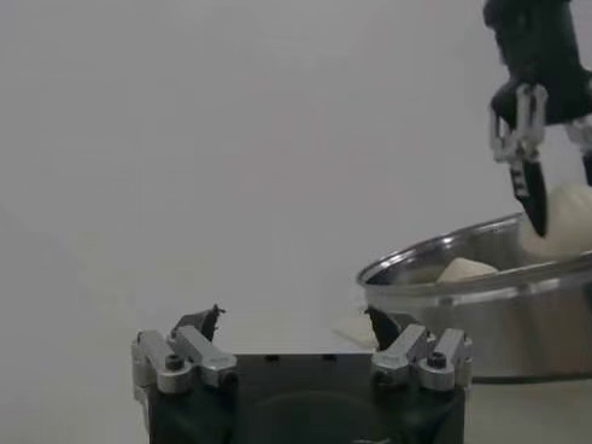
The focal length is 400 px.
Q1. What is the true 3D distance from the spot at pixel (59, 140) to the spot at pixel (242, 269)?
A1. Close to 33.8cm.

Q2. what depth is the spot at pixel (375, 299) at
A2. Somewhere near 33.0cm.

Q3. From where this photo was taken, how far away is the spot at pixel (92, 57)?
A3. I'd say 58.9cm.

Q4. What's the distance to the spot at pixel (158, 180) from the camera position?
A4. Roughly 60.7cm.

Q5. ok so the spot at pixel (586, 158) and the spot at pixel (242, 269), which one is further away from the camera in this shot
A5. That would be the spot at pixel (242, 269).

